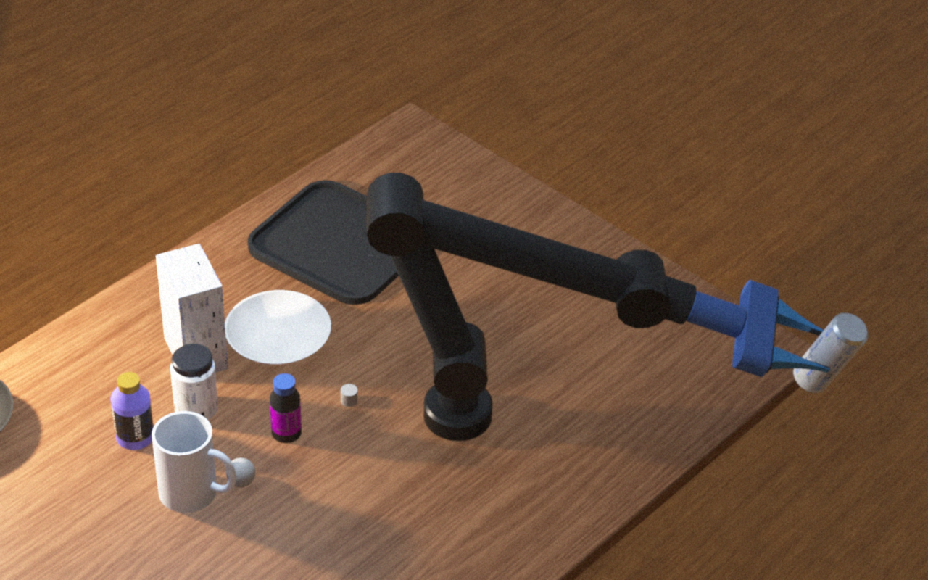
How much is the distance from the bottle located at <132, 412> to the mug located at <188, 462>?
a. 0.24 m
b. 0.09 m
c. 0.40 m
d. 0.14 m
d.
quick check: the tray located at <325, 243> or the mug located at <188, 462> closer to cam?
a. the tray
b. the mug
b.
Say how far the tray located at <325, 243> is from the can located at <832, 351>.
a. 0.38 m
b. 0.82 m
b.
